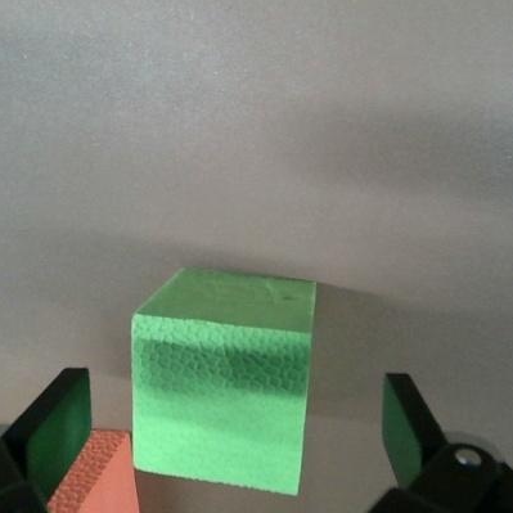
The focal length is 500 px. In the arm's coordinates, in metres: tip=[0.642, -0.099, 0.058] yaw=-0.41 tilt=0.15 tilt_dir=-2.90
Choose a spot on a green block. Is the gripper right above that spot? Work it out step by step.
Green block: pixel (220, 355)
Spot straight below the gripper: (239, 392)
Offset right in the picture ≈ -0.006 m
Offset up in the picture ≈ 0.014 m
Picture right, in the arm's axes = (cos(yaw), sin(yaw)) = (cos(-0.41), sin(-0.41)) = (0.917, -0.399)
Picture up, in the arm's axes = (-sin(yaw), cos(yaw)) = (0.399, 0.917)
Move = offset right × picture right + offset up × picture up = -0.006 × (0.917, -0.399) + 0.014 × (0.399, 0.917) = (0.000, 0.015) m
Target = tip + move = (0.642, -0.099) + (0.000, 0.015) = (0.642, -0.084) m
Distance to move = √(0.000² + 0.015²) = 0.015 m
Lined up (within 0.02 m)? 0.015 < 0.02, so yes
